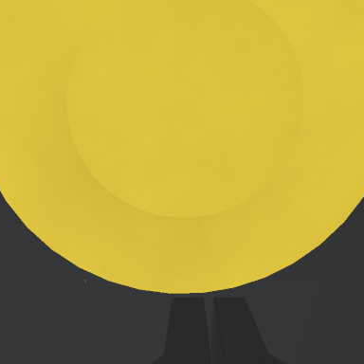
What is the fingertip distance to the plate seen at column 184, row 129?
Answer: around 8.1 inches
